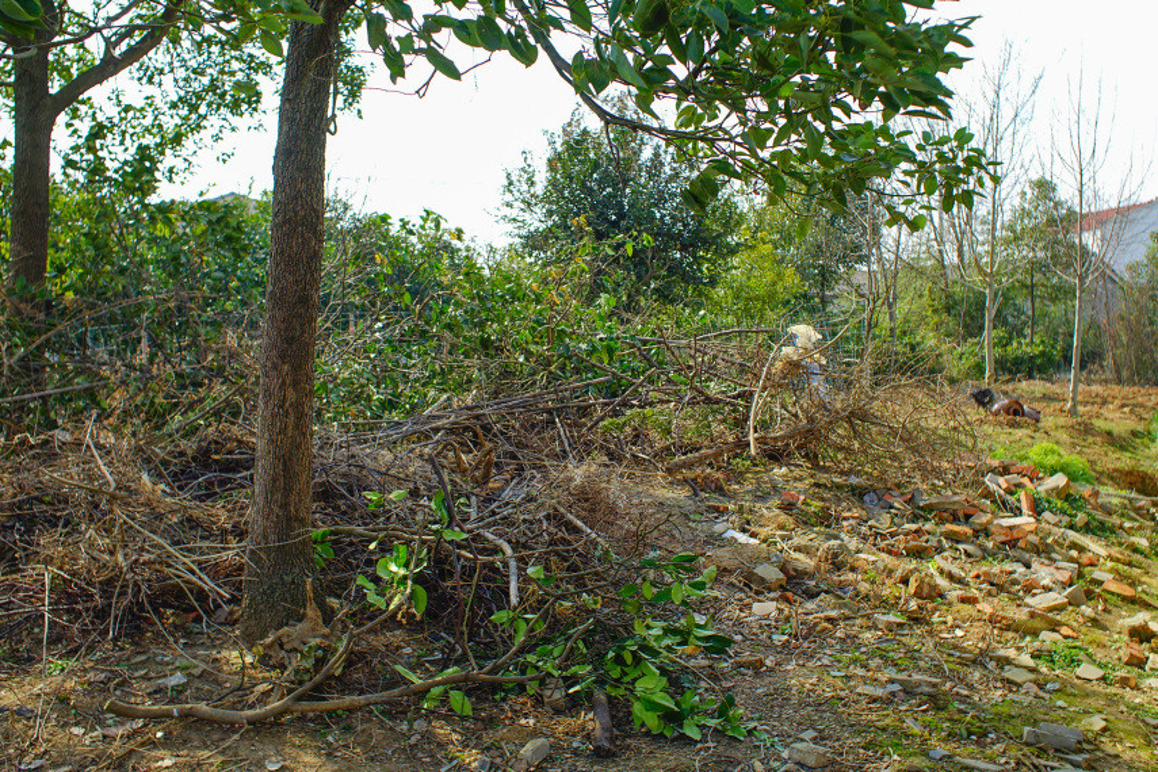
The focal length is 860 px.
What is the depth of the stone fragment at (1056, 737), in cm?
361.1
